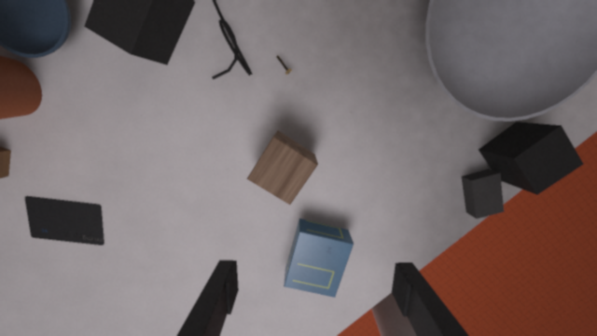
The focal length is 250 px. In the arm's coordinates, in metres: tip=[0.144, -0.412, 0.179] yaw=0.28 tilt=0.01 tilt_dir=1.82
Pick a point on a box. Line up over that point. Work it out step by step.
Box: at (317, 258)
Spot straight below the gripper: (305, 181)
Gap right in the picture ≈ 0.014 m
Gap up in the picture ≈ -0.076 m
Picture right, in the arm's axes = (cos(yaw), sin(yaw)) = (cos(0.28), sin(0.28)) = (0.961, 0.276)
Picture up, in the arm's axes = (-sin(yaw), cos(yaw)) = (-0.276, 0.961)
Move = gap right · picture right + gap up · picture up = 0.014 · (0.961, 0.276) + (-0.076) · (-0.276, 0.961) = (0.034, -0.069) m
Target = tip + move = (0.144, -0.412) + (0.034, -0.069) = (0.178, -0.481) m
Length of the move = √(0.034² + (-0.069)²) = 0.077 m
Lined up before moving (within 0.02 m)? 0.077 ≥ 0.02, so no
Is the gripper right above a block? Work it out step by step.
Block: at (482, 193)
Spot straight below the gripper: (305, 181)
Gap right in the picture ≈ 0.189 m
Gap up in the picture ≈ -0.005 m
Picture right, in the arm's axes = (cos(yaw), sin(yaw)) = (cos(0.28), sin(0.28)) = (0.961, 0.276)
Picture up, in the arm's axes = (-sin(yaw), cos(yaw)) = (-0.276, 0.961)
Move = gap right · picture right + gap up · picture up = 0.189 · (0.961, 0.276) + (-0.005) · (-0.276, 0.961) = (0.183, 0.047) m
Target = tip + move = (0.144, -0.412) + (0.183, 0.047) = (0.327, -0.365) m
Length of the move = √(0.183² + 0.047²) = 0.189 m
Lined up (within 0.02 m)? 0.189 ≥ 0.02, so no
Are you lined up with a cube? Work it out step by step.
Cube: at (283, 168)
Spot straight below the gripper: (305, 181)
Gap right in the picture ≈ -0.022 m
Gap up in the picture ≈ 0.028 m
Picture right, in the arm's axes = (cos(yaw), sin(yaw)) = (cos(0.28), sin(0.28)) = (0.961, 0.276)
Picture up, in the arm's axes = (-sin(yaw), cos(yaw)) = (-0.276, 0.961)
Move = gap right · picture right + gap up · picture up = -0.022 · (0.961, 0.276) + 0.028 · (-0.276, 0.961) = (-0.029, 0.021) m
Target = tip + move = (0.144, -0.412) + (-0.029, 0.021) = (0.115, -0.391) m
Length of the move = √((-0.029)² + 0.021²) = 0.036 m
Lined up (within 0.02 m)? 0.036 ≥ 0.02, so no
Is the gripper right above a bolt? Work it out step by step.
Bolt: at (284, 66)
Spot straight below the gripper: (305, 181)
Gap right in the picture ≈ -0.024 m
Gap up in the picture ≈ 0.120 m
Picture right, in the arm's axes = (cos(yaw), sin(yaw)) = (cos(0.28), sin(0.28)) = (0.961, 0.276)
Picture up, in the arm's axes = (-sin(yaw), cos(yaw)) = (-0.276, 0.961)
Move = gap right · picture right + gap up · picture up = -0.024 · (0.961, 0.276) + 0.120 · (-0.276, 0.961) = (-0.056, 0.109) m
Target = tip + move = (0.144, -0.412) + (-0.056, 0.109) = (0.088, -0.303) m
Length of the move = √((-0.056)² + 0.109²) = 0.123 m
Lined up (within 0.02 m)? 0.123 ≥ 0.02, so no
